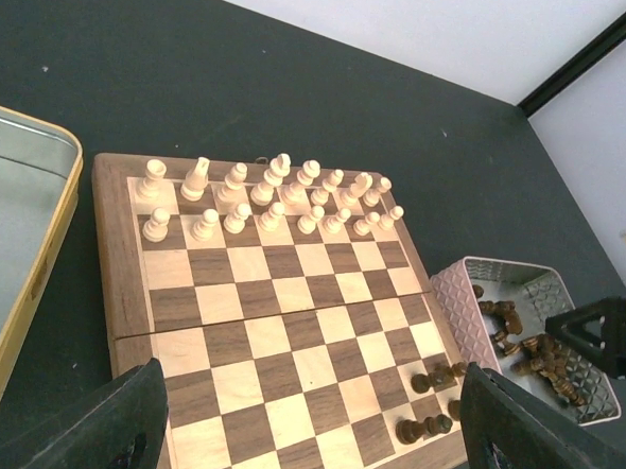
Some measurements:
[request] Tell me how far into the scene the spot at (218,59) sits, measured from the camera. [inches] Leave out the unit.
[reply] 18
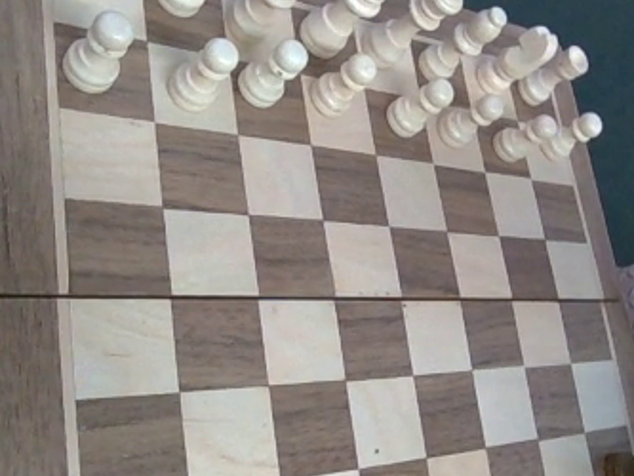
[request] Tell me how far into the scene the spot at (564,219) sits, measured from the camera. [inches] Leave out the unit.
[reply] 14
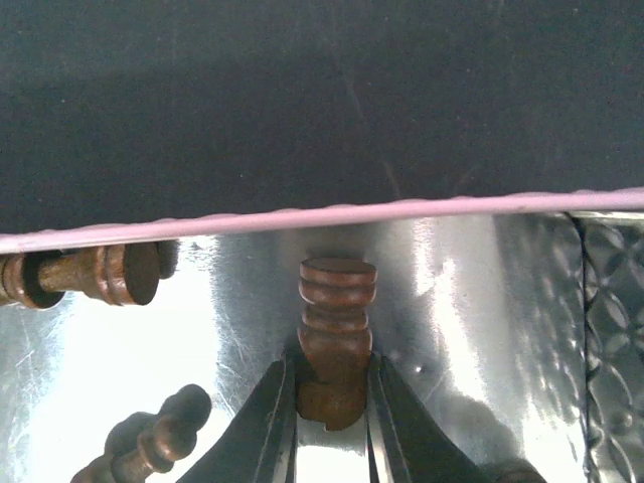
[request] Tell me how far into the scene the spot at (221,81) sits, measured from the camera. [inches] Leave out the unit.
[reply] 4
